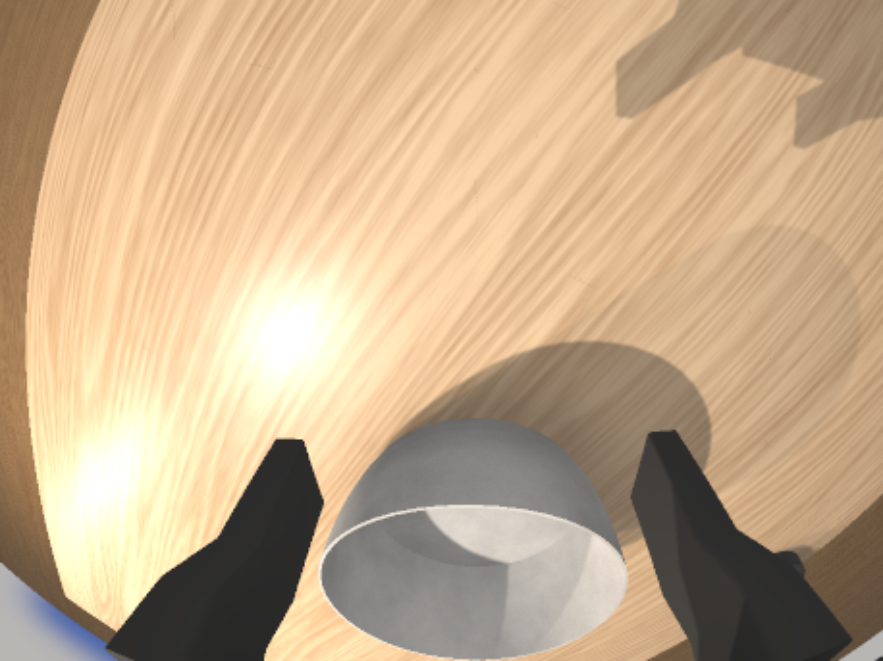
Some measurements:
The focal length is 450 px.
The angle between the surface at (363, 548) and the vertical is 13 degrees.
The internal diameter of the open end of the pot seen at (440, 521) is 16.0 cm.
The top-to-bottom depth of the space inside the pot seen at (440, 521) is 7.2 cm.
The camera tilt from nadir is 26 degrees.
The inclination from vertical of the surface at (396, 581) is 12 degrees.
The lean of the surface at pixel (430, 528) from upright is 90 degrees.
